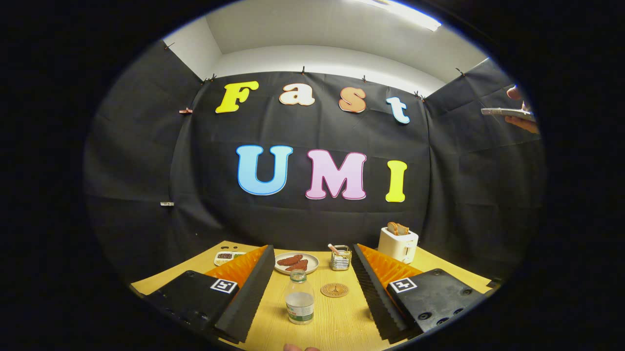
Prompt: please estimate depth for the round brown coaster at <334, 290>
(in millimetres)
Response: Around 410 millimetres.

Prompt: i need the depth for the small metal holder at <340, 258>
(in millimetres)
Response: Around 576 millimetres.

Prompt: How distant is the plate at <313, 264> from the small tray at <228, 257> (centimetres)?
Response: Around 38.7 centimetres.

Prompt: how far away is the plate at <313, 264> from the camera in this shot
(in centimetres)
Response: Around 61.1 centimetres.

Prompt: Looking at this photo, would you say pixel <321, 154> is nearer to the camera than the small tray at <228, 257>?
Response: No.

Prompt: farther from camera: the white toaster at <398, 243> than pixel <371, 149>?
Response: No.

